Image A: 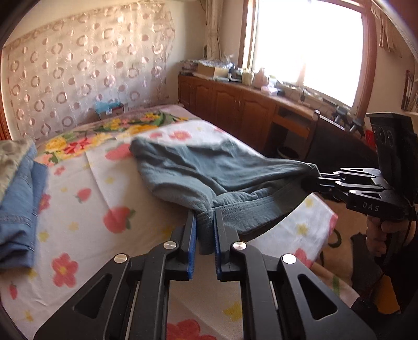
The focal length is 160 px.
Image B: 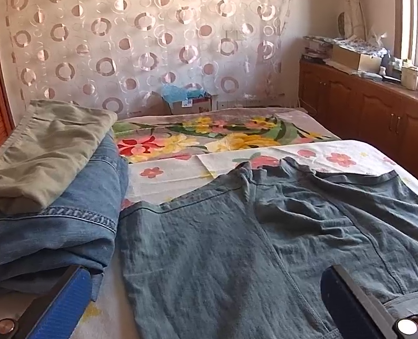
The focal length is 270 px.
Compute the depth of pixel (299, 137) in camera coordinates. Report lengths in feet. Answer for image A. 4.4 ft
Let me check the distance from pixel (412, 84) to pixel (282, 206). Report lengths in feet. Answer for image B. 5.6 ft
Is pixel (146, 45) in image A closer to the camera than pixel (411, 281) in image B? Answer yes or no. no
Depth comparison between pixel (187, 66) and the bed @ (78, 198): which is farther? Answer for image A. pixel (187, 66)
